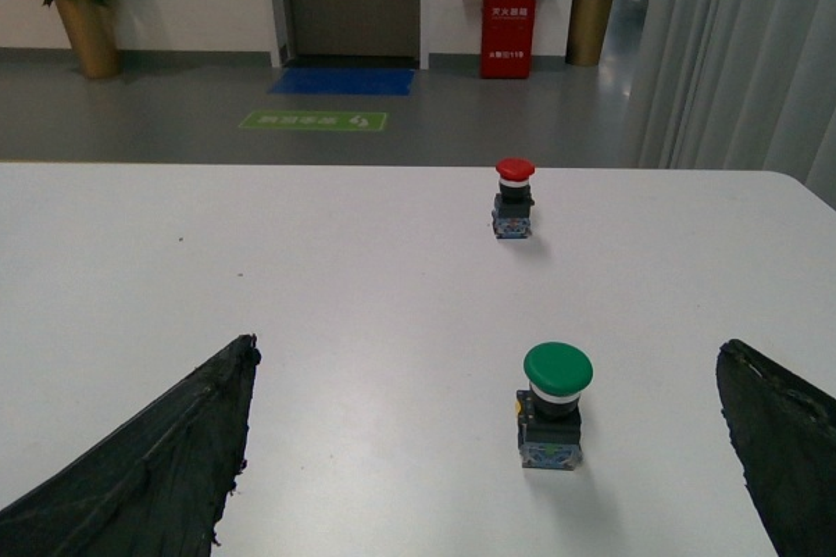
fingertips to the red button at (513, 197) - 449 mm
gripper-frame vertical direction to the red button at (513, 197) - down
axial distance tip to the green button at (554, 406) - 136 mm
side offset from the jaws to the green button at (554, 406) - 59 mm right
